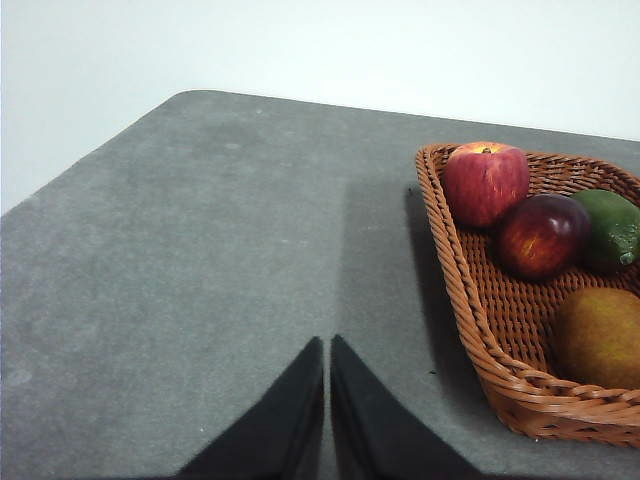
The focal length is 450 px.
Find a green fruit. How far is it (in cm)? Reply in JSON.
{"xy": [612, 228], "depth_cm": 33.2}
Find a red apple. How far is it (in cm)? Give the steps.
Pixel: (487, 182)
Edge pixels: (486, 142), (486, 227)
Apparent span = 227 - 142 = 85 px
True span: about 7.2 cm
Depth = focal length * true span / apparent span = 450 * 7.2 / 85 = 38.1 cm
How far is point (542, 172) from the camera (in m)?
0.427
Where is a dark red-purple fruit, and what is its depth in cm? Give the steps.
Pixel: (542, 235)
Edge pixels: (503, 265), (582, 206)
Apparent span = sqrt((582 - 503)^2 + (265 - 206)^2) = 99 px
True span: about 6.8 cm
Depth = focal length * true span / apparent span = 450 * 6.8 / 99 = 30.9 cm
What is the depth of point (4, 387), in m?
0.235
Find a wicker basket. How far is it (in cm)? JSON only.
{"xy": [470, 331], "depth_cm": 21.6}
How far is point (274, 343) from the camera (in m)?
0.279
